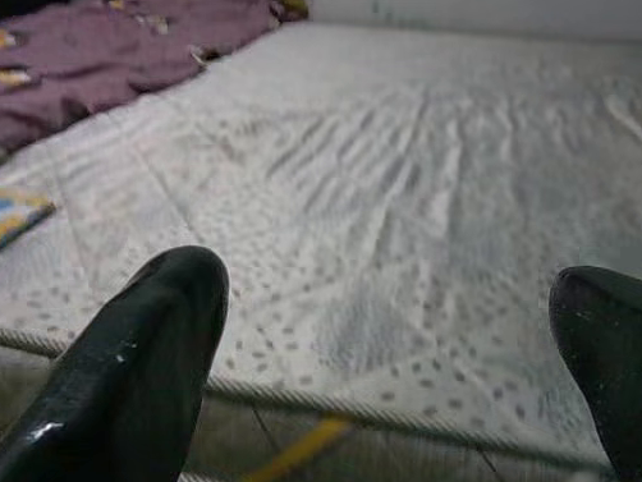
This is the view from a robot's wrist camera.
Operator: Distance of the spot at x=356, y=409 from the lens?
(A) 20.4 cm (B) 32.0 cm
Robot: B
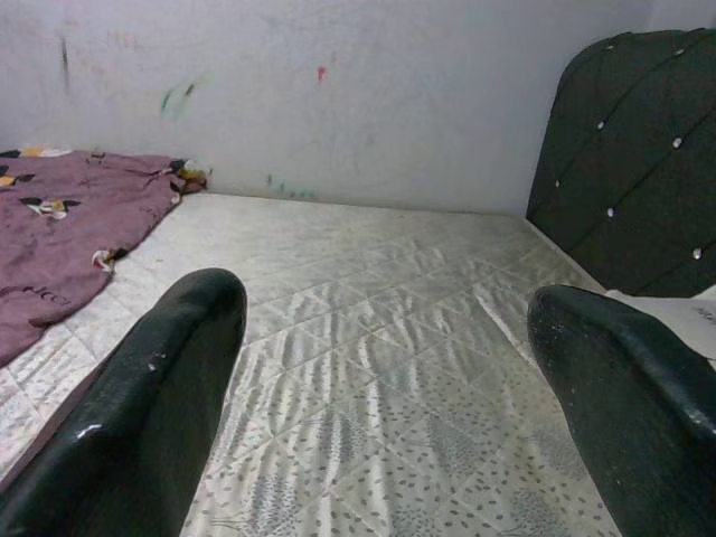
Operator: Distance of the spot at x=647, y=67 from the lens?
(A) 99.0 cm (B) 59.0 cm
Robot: A
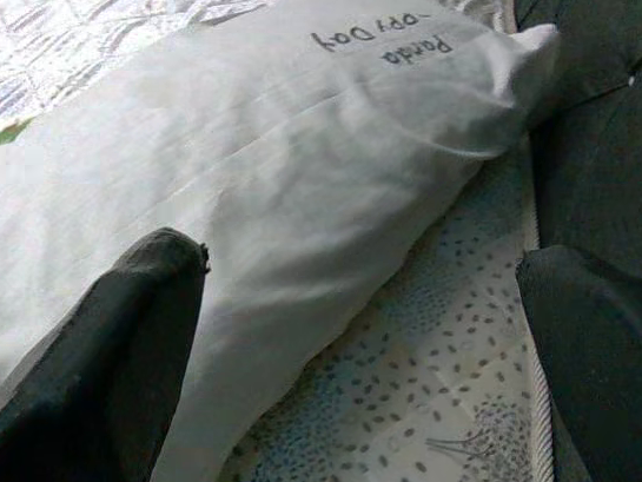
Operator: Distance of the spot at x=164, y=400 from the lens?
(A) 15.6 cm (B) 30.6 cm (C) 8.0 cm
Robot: C
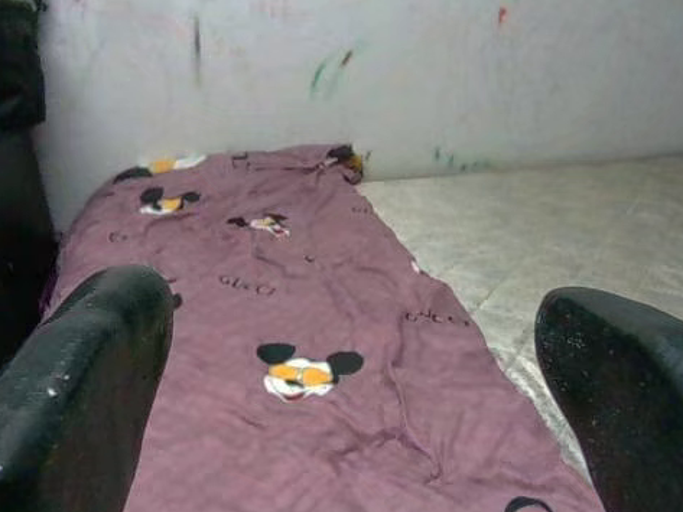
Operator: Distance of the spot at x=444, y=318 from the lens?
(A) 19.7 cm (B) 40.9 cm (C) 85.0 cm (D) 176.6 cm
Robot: C
